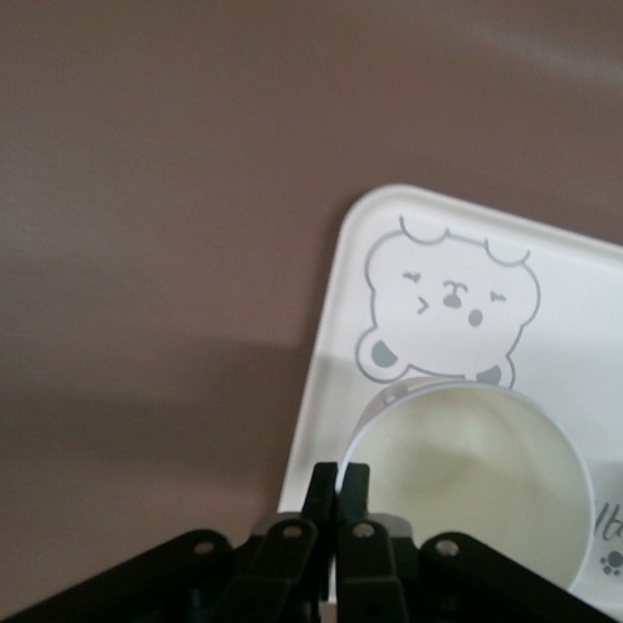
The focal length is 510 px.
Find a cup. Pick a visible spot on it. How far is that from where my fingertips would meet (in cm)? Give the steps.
Where the fingertips would meet: pixel (340, 511), depth ≈ 16.4 cm
Cup: pixel (465, 457), depth ≈ 22.1 cm
Ahead = object depth - fingertip depth = 22.1 - 16.4 = 5.7 cm
Right of the fingertips ≈ 5.1 cm
Down from the fingertips ≈ -0.2 cm
Straight-line distance = √(ahead² + right² + down²) = √(5.7² + 5.1² + (-0.2)²) = 7.7 cm
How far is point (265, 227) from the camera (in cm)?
26.2
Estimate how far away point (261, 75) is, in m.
0.259
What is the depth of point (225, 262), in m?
0.259
